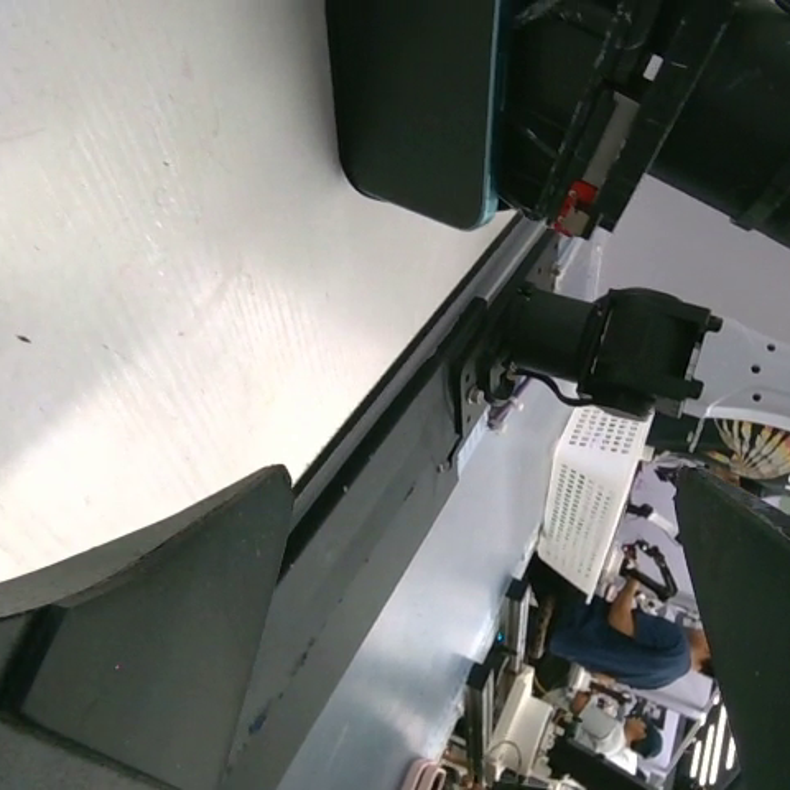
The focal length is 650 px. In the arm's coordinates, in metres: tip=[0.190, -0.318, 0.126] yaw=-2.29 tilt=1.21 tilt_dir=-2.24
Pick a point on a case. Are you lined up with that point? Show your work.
Case: pixel (412, 99)
Spot straight below the gripper: (106, 360)
Gap right in the picture ~ 0.115 m
Gap up in the picture ~ 0.031 m
Picture right, in the arm's axes = (cos(yaw), sin(yaw)) = (cos(-2.29), sin(-2.29)) = (-0.659, -0.752)
Picture up, in the arm's axes = (-sin(yaw), cos(yaw)) = (0.752, -0.659)
Move = gap right * picture right + gap up * picture up = 0.115 * (-0.659, -0.752) + 0.031 * (0.752, -0.659) = (-0.052, -0.107) m
New position = tip + move = (0.190, -0.318) + (-0.052, -0.107) = (0.138, -0.425) m
Distance to move = sqrt((-0.052)**2 + (-0.107)**2) = 0.119 m
Lined up (within 0.02 m)? 0.119 >= 0.02, so no
